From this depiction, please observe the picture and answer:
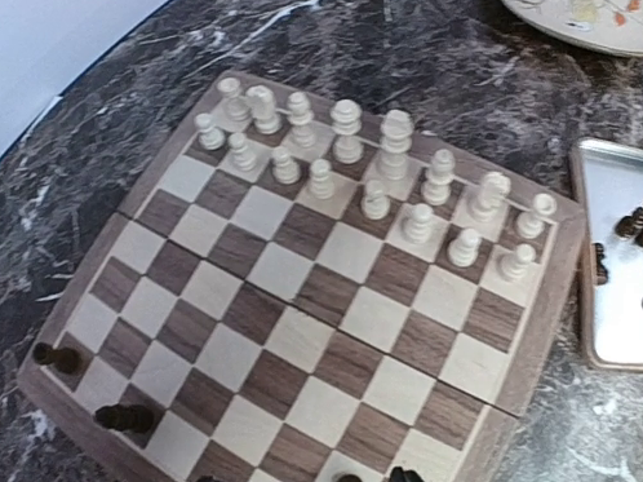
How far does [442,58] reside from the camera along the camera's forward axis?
0.350 meters

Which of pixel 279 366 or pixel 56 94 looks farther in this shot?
pixel 56 94

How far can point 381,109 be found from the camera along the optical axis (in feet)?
1.090

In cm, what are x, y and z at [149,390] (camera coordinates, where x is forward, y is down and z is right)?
(23.6, 8.7, -10.0)

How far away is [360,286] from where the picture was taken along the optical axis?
9.84 inches

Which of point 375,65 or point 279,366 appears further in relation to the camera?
point 375,65

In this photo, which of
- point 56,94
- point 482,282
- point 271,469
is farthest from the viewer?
point 56,94

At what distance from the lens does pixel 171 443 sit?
22.2 cm

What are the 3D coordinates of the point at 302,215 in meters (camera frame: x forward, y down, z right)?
(0.272, -0.016, -0.011)

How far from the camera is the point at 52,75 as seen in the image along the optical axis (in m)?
0.389

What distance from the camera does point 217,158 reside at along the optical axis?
29.6cm

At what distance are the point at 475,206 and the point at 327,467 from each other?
169 millimetres

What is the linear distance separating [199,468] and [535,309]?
0.210m

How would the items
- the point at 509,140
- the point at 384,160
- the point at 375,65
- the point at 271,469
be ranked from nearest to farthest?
the point at 271,469, the point at 384,160, the point at 509,140, the point at 375,65

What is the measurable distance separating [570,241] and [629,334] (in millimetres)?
79

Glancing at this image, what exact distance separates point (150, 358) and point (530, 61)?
0.381 m

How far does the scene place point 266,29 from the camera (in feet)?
1.261

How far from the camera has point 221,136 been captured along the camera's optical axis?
29.7 cm

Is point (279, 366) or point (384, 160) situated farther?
point (384, 160)

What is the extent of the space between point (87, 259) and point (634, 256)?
0.385m

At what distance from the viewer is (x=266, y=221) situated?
27.2 cm

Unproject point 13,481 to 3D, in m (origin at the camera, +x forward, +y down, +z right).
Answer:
(0.236, 0.176, -0.225)
